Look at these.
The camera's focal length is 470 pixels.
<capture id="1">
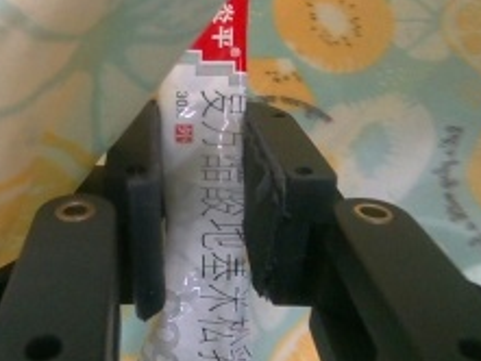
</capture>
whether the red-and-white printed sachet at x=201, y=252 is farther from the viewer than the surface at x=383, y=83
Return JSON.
{"estimate": false}
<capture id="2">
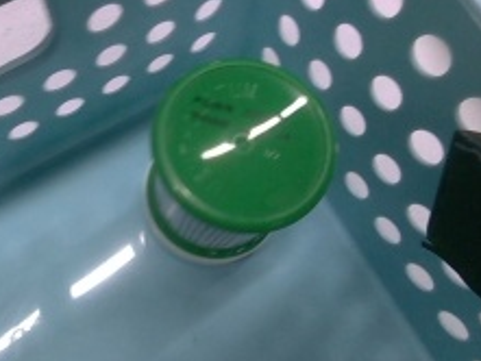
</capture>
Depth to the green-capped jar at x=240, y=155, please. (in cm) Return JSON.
{"estimate_cm": 10}
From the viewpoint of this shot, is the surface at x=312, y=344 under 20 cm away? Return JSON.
{"estimate": true}
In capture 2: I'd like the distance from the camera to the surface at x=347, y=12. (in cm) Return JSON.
{"estimate_cm": 11}
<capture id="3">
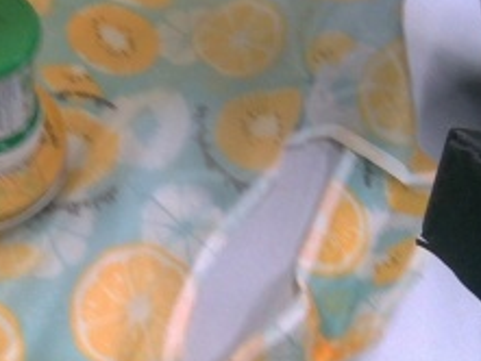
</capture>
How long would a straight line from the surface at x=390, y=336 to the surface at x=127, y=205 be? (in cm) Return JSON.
{"estimate_cm": 13}
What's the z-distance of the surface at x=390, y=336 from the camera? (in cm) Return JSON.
{"estimate_cm": 23}
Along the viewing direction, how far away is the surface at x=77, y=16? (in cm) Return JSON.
{"estimate_cm": 24}
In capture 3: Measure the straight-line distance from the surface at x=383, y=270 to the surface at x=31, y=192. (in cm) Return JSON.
{"estimate_cm": 17}
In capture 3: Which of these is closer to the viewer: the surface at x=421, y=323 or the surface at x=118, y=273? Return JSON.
{"estimate": "surface at x=118, y=273"}
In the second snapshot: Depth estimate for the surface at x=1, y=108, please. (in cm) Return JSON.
{"estimate_cm": 11}
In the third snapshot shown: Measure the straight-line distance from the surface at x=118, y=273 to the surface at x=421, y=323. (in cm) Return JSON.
{"estimate_cm": 15}
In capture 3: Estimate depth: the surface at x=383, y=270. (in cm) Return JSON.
{"estimate_cm": 24}
